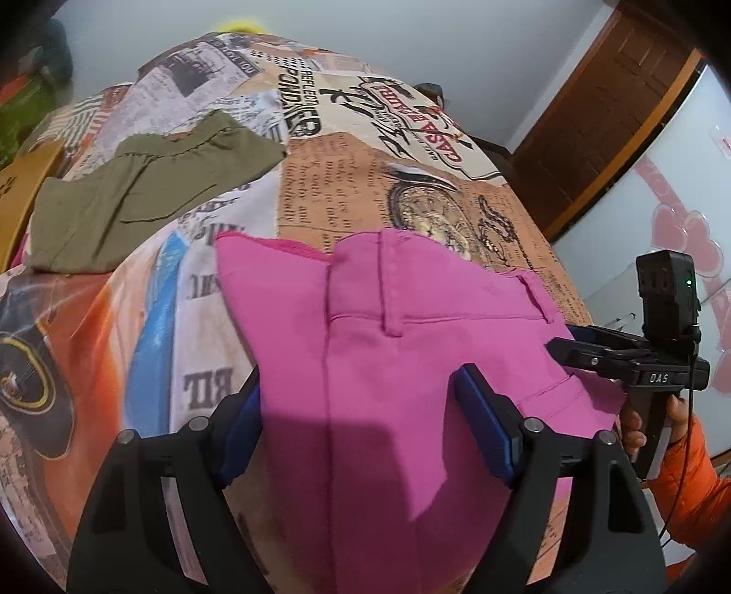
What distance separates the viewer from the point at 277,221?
0.595ft

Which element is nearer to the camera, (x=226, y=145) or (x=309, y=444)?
(x=309, y=444)

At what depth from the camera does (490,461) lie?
0.069m

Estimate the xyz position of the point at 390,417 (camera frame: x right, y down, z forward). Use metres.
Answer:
(0.009, 0.046, 0.098)

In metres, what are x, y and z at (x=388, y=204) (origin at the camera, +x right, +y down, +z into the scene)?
(0.018, -0.077, 0.231)

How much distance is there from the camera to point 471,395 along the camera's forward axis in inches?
3.71

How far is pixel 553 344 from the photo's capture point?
0.530ft

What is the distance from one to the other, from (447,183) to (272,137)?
8.45 inches

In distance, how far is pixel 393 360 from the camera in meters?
0.112

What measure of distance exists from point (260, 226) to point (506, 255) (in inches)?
10.97

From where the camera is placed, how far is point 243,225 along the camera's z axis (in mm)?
168

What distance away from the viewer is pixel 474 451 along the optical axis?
0.310 ft

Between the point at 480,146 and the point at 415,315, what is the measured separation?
2.303 m

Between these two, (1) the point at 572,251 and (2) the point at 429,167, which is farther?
(1) the point at 572,251

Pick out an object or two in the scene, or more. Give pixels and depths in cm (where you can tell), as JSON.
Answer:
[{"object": "wooden board", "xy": [18, 201]}, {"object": "brown door", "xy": [608, 105]}, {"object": "newspaper-print cover", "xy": [320, 192], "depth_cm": 21.3}]

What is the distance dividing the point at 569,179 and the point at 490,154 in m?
0.676

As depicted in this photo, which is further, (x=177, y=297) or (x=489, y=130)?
(x=489, y=130)

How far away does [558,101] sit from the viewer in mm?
1366
